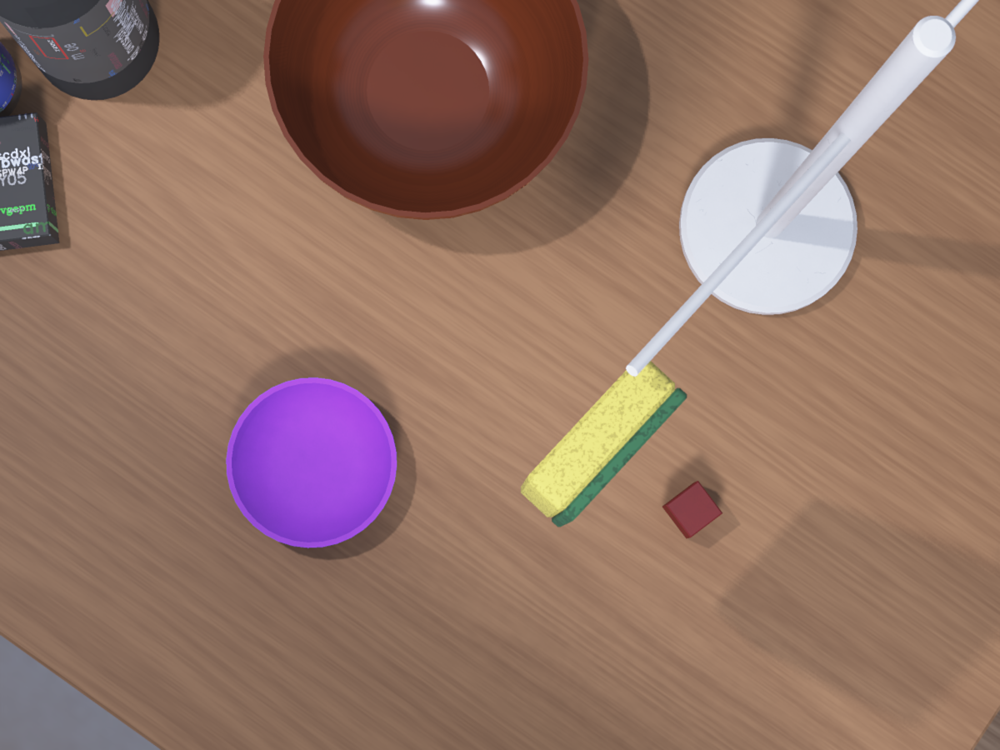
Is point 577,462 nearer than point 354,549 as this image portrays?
Yes

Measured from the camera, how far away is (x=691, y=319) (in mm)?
1141

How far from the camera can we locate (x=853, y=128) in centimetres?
86.9

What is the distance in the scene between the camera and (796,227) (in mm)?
1134

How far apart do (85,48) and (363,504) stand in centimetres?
29.9

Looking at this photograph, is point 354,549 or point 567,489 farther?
point 354,549

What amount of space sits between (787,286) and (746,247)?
29.6cm

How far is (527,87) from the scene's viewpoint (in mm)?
1138

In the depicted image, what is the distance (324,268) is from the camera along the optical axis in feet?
3.736

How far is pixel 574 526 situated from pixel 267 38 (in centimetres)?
33.0

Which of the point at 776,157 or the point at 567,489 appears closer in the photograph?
the point at 567,489

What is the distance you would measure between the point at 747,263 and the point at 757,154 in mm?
66

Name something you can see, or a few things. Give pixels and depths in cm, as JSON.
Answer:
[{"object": "sponge", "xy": [602, 443], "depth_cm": 81.4}]

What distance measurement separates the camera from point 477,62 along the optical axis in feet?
3.774

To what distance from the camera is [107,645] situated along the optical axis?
43.79 inches

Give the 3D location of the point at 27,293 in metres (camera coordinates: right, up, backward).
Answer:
(-0.278, 0.048, -1.133)

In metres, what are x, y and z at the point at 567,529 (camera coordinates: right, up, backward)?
(0.040, -0.090, -1.126)

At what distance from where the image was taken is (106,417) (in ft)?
3.695
